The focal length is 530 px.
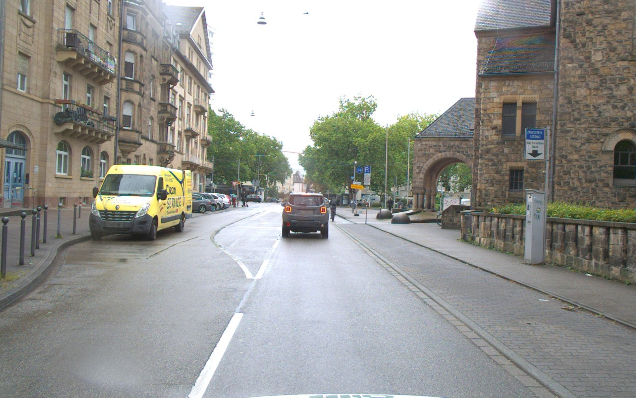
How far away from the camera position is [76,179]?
31.9 metres

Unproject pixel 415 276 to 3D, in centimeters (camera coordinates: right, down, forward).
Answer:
(182, 152, 1051)

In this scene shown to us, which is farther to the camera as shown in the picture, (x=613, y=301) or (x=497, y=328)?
(x=613, y=301)

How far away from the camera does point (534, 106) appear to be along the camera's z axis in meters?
23.5

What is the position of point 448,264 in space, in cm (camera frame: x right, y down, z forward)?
(303, 158, 1293)

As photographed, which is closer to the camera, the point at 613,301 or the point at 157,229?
the point at 613,301

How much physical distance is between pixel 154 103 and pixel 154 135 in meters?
2.75

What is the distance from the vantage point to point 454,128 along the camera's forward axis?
4742 cm

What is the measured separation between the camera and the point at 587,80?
20272 millimetres

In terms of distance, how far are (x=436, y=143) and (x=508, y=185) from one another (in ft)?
79.6

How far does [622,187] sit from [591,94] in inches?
139

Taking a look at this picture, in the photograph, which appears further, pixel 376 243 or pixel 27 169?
pixel 27 169

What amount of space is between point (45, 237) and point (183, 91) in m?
49.2

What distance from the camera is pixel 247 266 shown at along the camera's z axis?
1164 cm

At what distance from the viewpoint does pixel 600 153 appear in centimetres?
2013

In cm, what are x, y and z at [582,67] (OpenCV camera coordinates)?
(988, -466, 2035)

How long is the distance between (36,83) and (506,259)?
24.9 m

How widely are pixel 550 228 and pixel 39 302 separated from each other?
37.0 ft

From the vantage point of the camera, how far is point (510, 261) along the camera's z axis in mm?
13288

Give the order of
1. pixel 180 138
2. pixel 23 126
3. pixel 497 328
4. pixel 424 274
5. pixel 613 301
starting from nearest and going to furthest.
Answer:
1. pixel 497 328
2. pixel 613 301
3. pixel 424 274
4. pixel 23 126
5. pixel 180 138

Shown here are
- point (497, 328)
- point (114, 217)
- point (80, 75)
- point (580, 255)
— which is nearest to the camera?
point (497, 328)

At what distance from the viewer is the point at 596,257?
11.2 m

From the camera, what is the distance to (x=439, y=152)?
47.2 meters
